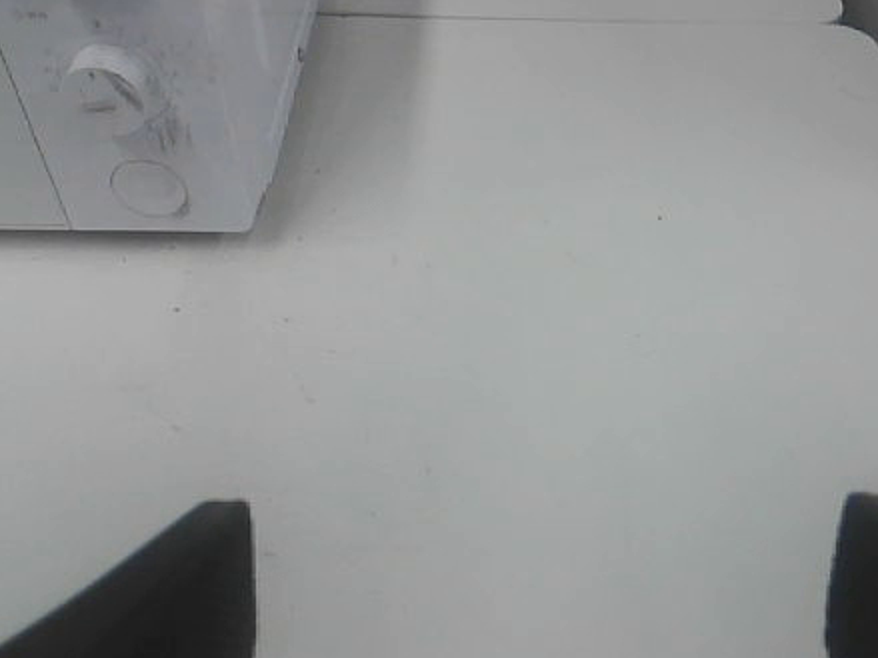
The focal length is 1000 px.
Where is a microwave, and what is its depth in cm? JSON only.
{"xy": [111, 19], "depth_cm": 43.3}
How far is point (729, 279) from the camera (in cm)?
54.1
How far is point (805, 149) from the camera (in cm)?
62.7
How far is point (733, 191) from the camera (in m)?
0.594
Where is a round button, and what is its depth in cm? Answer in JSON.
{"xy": [151, 189], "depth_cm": 50.2}
